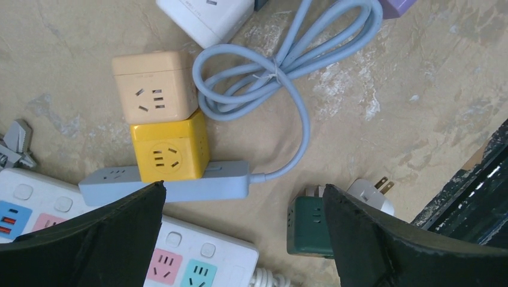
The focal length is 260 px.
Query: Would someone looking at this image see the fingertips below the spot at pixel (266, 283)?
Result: no
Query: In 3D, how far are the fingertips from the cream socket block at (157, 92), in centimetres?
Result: 11.9
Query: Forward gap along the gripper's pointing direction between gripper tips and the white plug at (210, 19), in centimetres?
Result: 12.1
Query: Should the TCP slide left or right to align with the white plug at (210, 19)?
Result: left
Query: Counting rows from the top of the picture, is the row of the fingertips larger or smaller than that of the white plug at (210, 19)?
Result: larger
